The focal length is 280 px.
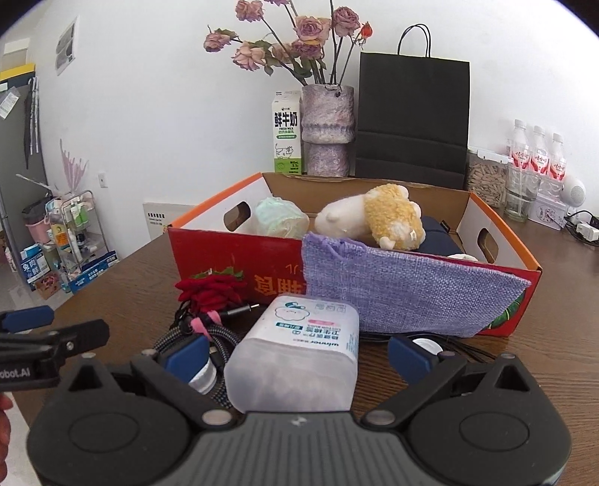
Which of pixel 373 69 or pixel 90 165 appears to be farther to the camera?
pixel 90 165

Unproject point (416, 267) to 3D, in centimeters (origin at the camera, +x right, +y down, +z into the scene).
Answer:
(6.7, -0.2, 15.1)

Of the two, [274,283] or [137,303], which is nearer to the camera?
[274,283]

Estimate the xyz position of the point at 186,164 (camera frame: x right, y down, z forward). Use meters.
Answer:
(-0.432, -0.404, 0.943)

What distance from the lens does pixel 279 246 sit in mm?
208

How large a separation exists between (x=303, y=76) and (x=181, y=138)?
57.8 cm

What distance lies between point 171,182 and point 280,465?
3.859 feet

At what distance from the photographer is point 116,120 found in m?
0.969

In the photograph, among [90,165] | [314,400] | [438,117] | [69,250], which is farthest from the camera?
[69,250]

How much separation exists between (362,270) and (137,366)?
13.4 centimetres

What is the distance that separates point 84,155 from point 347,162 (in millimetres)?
1554

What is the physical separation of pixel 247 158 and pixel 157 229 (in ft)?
2.053

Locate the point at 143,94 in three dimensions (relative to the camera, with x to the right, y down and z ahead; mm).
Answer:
(-654, -734, 851)

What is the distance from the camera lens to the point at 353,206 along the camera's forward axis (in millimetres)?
316

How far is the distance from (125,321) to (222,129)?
2.574 feet

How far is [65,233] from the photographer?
4.066 feet

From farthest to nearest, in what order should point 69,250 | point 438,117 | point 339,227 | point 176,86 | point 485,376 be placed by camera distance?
point 69,250 > point 176,86 > point 438,117 > point 339,227 > point 485,376

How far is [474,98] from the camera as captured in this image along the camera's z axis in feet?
1.614

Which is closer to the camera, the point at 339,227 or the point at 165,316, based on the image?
the point at 165,316

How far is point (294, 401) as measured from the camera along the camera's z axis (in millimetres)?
130

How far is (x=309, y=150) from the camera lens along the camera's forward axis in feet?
2.158

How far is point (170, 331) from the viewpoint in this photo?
203 mm

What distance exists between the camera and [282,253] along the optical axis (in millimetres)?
211
